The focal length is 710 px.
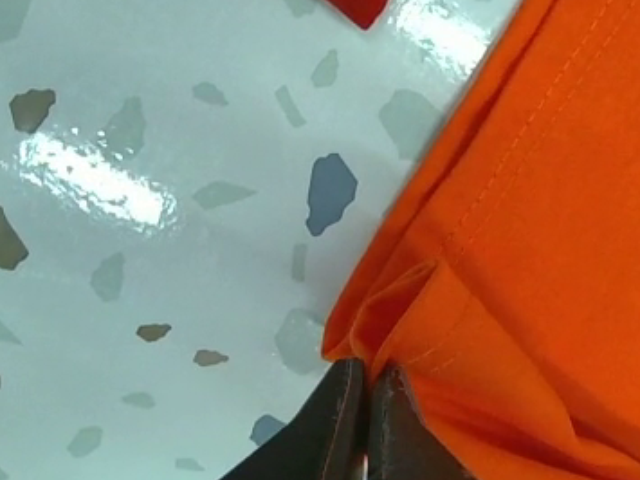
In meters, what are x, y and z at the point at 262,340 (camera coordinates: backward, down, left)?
(-0.195, 0.027, 0.015)

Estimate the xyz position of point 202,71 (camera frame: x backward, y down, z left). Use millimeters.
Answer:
(-176, -41, 28)

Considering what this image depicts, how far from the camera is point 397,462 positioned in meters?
0.089

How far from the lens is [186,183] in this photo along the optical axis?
7.21 inches

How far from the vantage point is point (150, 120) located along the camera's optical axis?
179 mm

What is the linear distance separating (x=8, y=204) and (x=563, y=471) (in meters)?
0.174

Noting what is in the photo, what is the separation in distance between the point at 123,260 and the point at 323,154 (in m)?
0.059

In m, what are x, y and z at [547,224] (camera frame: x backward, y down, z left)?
(-0.187, -0.004, -0.062)

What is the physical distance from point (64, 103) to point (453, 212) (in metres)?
0.100

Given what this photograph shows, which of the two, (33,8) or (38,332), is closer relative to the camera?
(33,8)

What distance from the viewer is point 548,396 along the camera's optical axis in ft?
0.665

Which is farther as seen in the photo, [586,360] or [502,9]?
[586,360]

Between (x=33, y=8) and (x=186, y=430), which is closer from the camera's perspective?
(x=33, y=8)

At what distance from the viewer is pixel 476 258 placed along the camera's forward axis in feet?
0.624

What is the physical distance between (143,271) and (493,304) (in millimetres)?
95

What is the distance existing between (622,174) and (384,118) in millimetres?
67

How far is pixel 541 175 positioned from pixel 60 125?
12.2 centimetres

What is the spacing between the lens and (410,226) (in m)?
0.186

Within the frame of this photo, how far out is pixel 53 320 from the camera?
193 millimetres

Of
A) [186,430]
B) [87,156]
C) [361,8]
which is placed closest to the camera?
[361,8]

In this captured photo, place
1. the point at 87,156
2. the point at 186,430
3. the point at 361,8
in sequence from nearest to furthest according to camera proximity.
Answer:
1. the point at 361,8
2. the point at 87,156
3. the point at 186,430

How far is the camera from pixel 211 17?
6.79 inches

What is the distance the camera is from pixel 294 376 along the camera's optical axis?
0.198 metres
